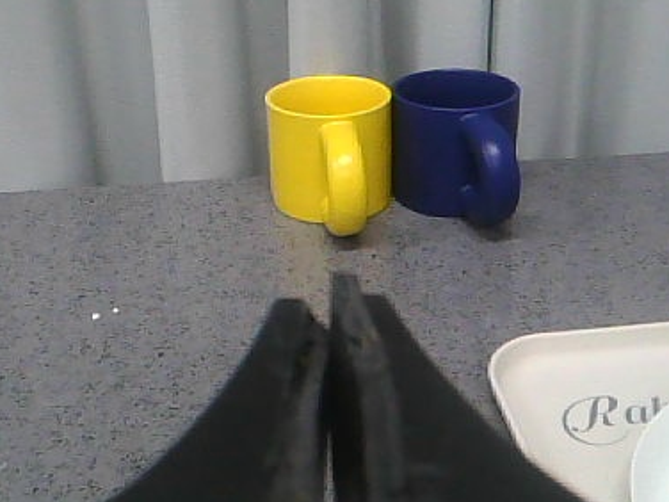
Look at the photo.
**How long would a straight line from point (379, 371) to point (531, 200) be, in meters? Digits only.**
0.549

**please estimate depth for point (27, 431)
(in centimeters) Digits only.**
43.1

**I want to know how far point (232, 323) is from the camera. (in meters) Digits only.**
0.504

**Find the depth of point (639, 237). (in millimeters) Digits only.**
571

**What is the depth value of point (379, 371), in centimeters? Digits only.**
9.6

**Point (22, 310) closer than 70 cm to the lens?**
yes

